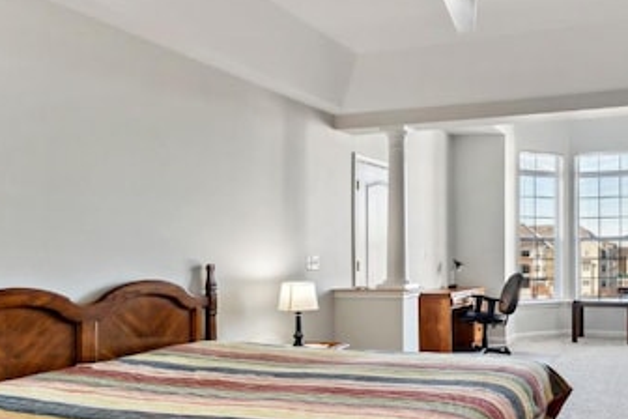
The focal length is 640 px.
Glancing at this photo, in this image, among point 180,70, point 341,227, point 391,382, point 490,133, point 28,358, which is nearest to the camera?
point 391,382

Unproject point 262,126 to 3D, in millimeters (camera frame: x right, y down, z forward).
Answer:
(-360, -621, 4907)

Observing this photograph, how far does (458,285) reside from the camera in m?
8.36

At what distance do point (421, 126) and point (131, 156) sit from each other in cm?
260

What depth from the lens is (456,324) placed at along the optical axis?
725 cm

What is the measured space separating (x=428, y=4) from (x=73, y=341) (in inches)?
111

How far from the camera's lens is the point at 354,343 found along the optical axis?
574cm

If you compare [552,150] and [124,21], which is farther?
[552,150]

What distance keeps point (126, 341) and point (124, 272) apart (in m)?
0.38

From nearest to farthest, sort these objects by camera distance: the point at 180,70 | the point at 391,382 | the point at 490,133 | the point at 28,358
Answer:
the point at 391,382
the point at 28,358
the point at 180,70
the point at 490,133

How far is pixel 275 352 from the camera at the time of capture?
3.55 m

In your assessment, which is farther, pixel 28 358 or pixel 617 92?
pixel 617 92

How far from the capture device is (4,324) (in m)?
3.17

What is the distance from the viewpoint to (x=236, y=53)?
420 centimetres

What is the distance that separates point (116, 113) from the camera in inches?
148

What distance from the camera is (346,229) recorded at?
5.97m

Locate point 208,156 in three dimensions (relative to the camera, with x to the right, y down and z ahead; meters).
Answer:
(-0.67, -0.35, 4.39)

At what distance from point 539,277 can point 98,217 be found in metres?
6.45

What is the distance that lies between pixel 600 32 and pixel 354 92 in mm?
2059

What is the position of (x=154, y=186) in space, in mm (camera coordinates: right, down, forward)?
(-911, -138, 3979)

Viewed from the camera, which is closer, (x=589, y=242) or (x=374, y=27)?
(x=374, y=27)

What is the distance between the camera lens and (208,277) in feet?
14.0

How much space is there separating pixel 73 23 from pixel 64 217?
100cm
